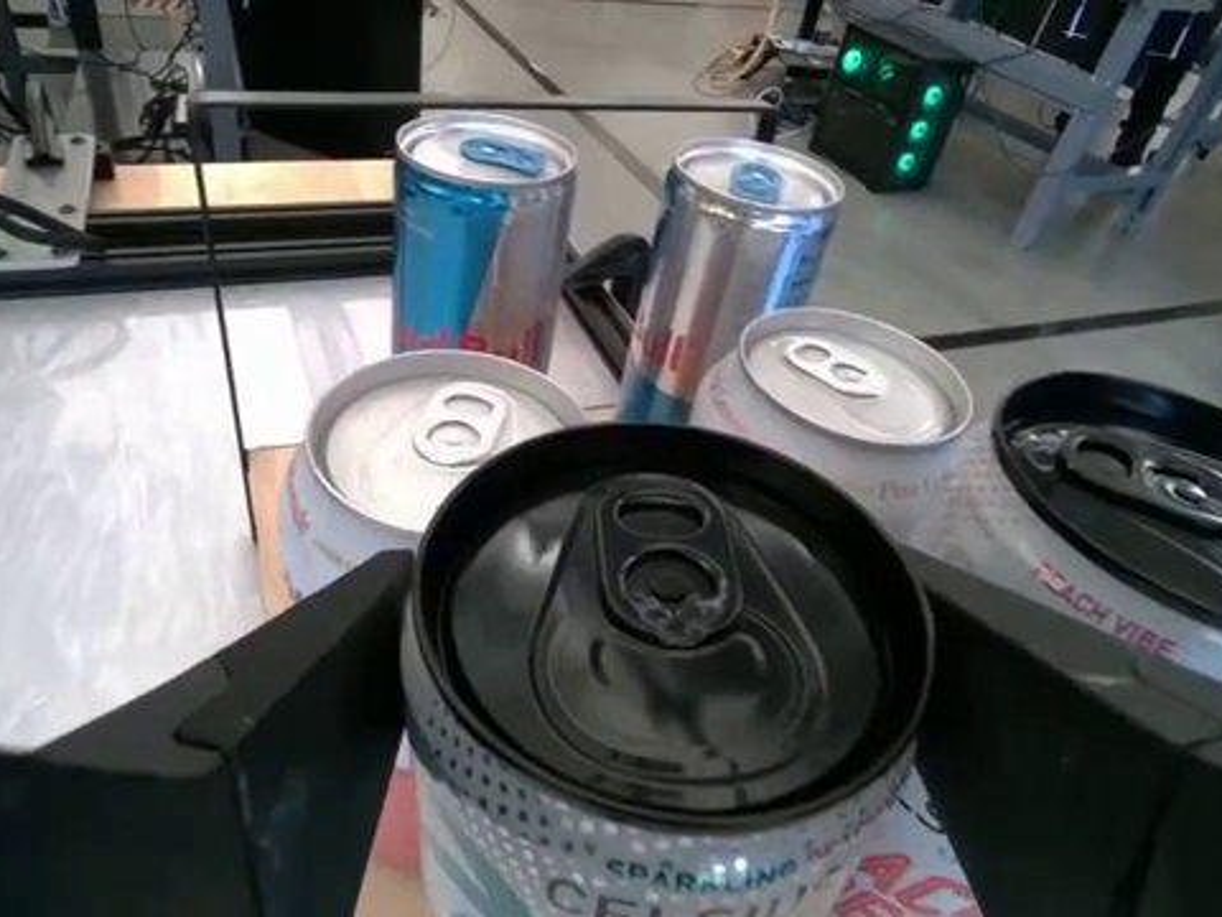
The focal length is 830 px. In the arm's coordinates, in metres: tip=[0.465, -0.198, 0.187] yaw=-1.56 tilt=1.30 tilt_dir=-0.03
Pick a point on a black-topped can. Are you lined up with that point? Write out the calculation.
Black-topped can: pixel (668, 607)
Going straight down, the gripper lands at: (637, 597)
Offset right in the picture ≈ 0.000 m
Offset up in the picture ≈ -0.015 m
Picture right, in the arm's axes = (cos(yaw), sin(yaw)) = (cos(-1.56), sin(-1.56)) = (0.011, -1.000)
Picture up, in the arm's axes = (-sin(yaw), cos(yaw)) = (1.000, 0.011)
Move = offset right · picture right + offset up · picture up = 0.000 · (0.011, -1.000) + (-0.015) · (1.000, 0.011) = (-0.015, 0.000) m
New position = tip + move = (0.465, -0.198) + (-0.015, 0.000) = (0.450, -0.198) m
Length of the move = √((-0.015)² + 0.000²) = 0.015 m
Lined up (within 0.02 m)? 0.015 < 0.02, so yes
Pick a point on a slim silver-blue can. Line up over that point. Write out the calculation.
Slim silver-blue can: pixel (737, 255)
Going straight down, the gripper lands at: (637, 597)
Offset right in the picture ≈ 0.042 m
Offset up in the picture ≈ 0.148 m
Picture right, in the arm's axes = (cos(yaw), sin(yaw)) = (cos(-1.56), sin(-1.56)) = (0.011, -1.000)
Picture up, in the arm's axes = (-sin(yaw), cos(yaw)) = (1.000, 0.011)
Move = offset right · picture right + offset up · picture up = 0.042 · (0.011, -1.000) + 0.148 · (1.000, 0.011) = (0.148, -0.040) m
New position = tip + move = (0.465, -0.198) + (0.148, -0.040) = (0.613, -0.238) m
Length of the move = √(0.148² + (-0.040)²) = 0.153 m
Lined up already (within 0.02 m)? 0.153 ≥ 0.02, so no
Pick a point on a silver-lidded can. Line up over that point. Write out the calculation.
Silver-lidded can: pixel (413, 439)
Going straight down, the gripper lands at: (637, 597)
Offset right in the picture ≈ -0.035 m
Offset up in the picture ≈ 0.048 m
Picture right, in the arm's axes = (cos(yaw), sin(yaw)) = (cos(-1.56), sin(-1.56)) = (0.011, -1.000)
Picture up, in the arm's axes = (-sin(yaw), cos(yaw)) = (1.000, 0.011)
Move = offset right · picture right + offset up · picture up = -0.035 · (0.011, -1.000) + 0.048 · (1.000, 0.011) = (0.048, 0.036) m
New position = tip + move = (0.465, -0.198) + (0.048, 0.036) = (0.513, -0.162) m
Length of the move = √(0.048² + 0.036²) = 0.060 m
Lined up already (within 0.02 m)? 0.060 ≥ 0.02, so no
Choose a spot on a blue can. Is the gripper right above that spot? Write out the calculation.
Blue can: pixel (484, 235)
Going straight down, the gripper lands at: (637, 597)
Offset right in the picture ≈ -0.029 m
Offset up in the picture ≈ 0.140 m
Picture right, in the arm's axes = (cos(yaw), sin(yaw)) = (cos(-1.56), sin(-1.56)) = (0.011, -1.000)
Picture up, in the arm's axes = (-sin(yaw), cos(yaw)) = (1.000, 0.011)
Move = offset right · picture right + offset up · picture up = -0.029 · (0.011, -1.000) + 0.140 · (1.000, 0.011) = (0.140, 0.031) m
New position = tip + move = (0.465, -0.198) + (0.140, 0.031) = (0.605, -0.167) m
Length of the move = √(0.140² + 0.031²) = 0.143 m
Lined up (within 0.02 m)? 0.143 ≥ 0.02, so no
